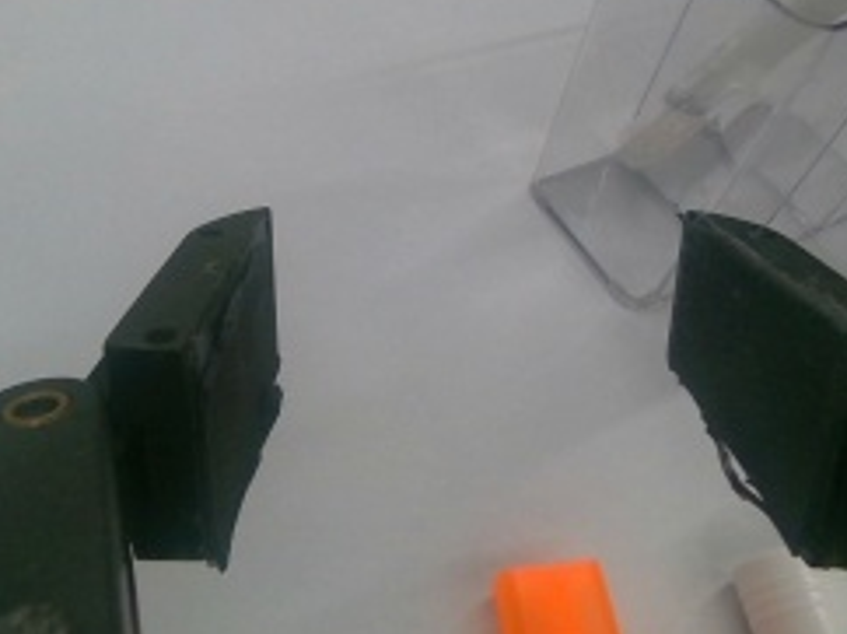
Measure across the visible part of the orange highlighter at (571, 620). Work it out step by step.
Physical size ≈ 2.3 cm
Opposite edges: (502, 629), (614, 616)
Size in pixels = √((614 − 502)² + (629 − 616)²) = 113 px
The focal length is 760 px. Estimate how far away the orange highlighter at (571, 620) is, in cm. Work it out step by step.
Depth = focal length × physical size ÷ size in pixels = 760 × 2.3 ÷ 113 = 15.5 cm
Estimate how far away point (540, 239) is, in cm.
24.4
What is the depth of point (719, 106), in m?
0.18
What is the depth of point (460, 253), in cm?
23.5
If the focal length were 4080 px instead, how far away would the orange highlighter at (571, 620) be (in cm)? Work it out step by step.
Depth = focal length × physical size ÷ size in pixels = 4080 × 2.3 ÷ 113 = 83.0 cm
